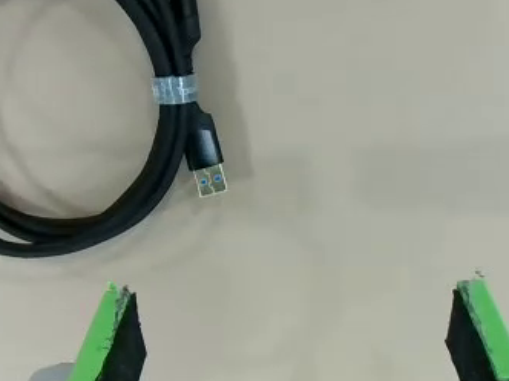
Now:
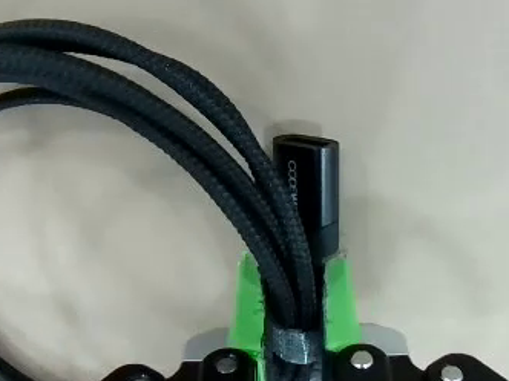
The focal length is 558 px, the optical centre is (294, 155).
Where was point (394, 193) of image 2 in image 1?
[237, 12]
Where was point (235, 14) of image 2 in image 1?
out of view
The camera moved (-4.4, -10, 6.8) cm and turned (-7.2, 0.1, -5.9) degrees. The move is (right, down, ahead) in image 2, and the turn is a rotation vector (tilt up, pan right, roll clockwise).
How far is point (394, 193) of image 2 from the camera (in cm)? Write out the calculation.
Match in image 1: (237, 12)
Lens distortion: small
With the camera's turn undone = (237, 12) rotated by (7.2, -0.1, 5.9) degrees = (253, -71)
Parallax in y = -71 - 193 = -264 px
Pixels from centre = -71 - 155 = -226 px
Depth = (focal length · move down - pixels from centre · move ahead) / parallax = (558 · (-10) - (-226) · 6.8) / (-264) = (-5580 - (-1536.8)) / (-264) = -4043.2 / (-264) = 15.3 cm
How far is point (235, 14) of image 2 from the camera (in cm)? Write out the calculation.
Match in image 1: out of view, so can't triangulate
Depth ≈ 13.5 cm
